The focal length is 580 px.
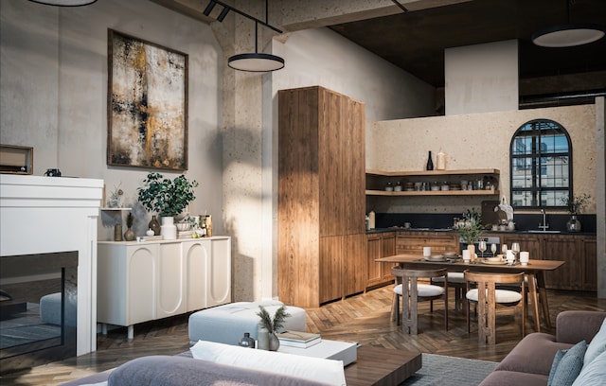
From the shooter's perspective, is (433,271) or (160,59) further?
(160,59)

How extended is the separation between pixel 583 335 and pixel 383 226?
7659 millimetres

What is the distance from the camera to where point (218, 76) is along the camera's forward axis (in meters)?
8.60

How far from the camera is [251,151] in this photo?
843cm

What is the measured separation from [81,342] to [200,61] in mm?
4355

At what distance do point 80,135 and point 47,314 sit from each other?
2.12 meters

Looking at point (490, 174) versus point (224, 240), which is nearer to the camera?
point (224, 240)

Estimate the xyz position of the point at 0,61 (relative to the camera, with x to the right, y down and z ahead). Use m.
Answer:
(-2.94, -1.28, 5.61)

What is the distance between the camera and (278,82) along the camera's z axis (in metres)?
8.52

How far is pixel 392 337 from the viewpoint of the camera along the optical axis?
6195 mm

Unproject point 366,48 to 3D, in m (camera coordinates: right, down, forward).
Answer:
(1.27, -2.86, 11.45)

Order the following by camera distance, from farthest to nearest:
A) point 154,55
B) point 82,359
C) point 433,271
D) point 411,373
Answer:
point 154,55
point 433,271
point 82,359
point 411,373

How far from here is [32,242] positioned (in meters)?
5.12

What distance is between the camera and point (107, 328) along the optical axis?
6445mm

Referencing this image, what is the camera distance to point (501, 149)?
1032 cm

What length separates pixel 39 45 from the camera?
5.93 metres

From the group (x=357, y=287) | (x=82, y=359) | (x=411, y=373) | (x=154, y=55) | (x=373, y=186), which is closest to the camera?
(x=411, y=373)

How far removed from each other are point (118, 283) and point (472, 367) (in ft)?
12.0

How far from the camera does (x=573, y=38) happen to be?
707 centimetres

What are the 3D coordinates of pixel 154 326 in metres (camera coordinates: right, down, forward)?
(-1.76, 1.59, 6.86)

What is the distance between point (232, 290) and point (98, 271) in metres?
2.74

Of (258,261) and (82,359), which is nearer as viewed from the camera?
(82,359)

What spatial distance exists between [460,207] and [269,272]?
4.45 metres
